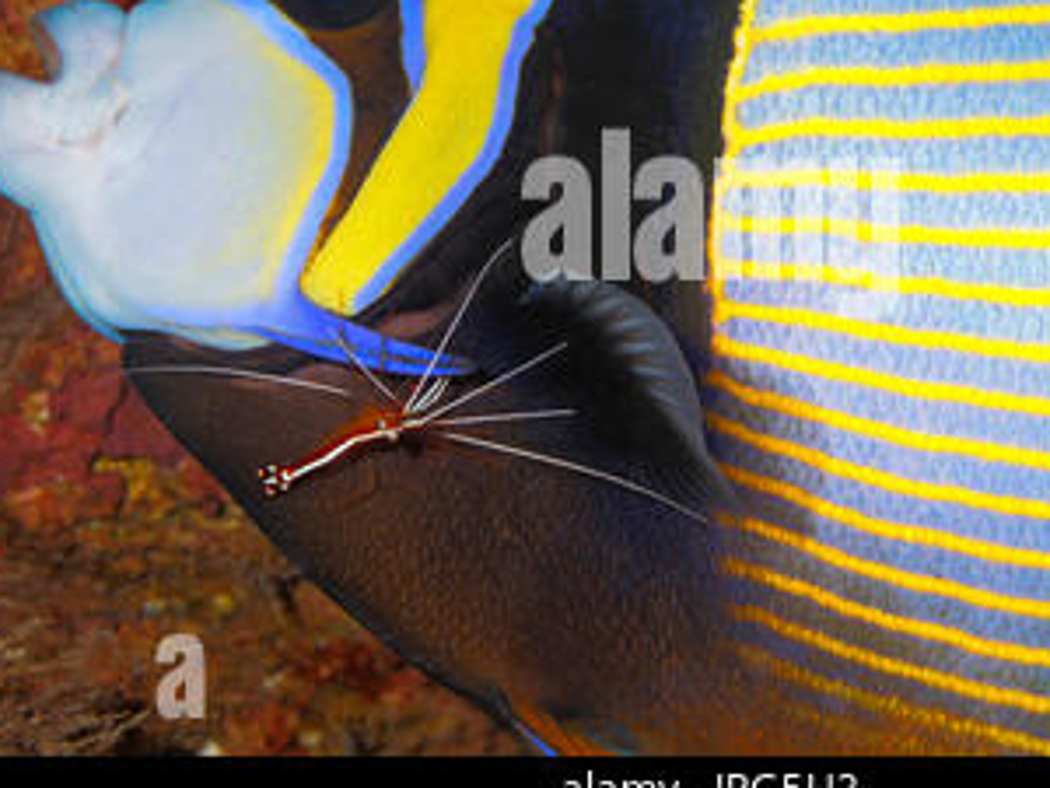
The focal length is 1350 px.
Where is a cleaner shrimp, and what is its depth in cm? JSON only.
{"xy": [418, 411], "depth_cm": 19.6}
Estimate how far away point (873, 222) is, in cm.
17.7
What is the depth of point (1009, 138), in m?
0.174
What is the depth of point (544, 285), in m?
0.190
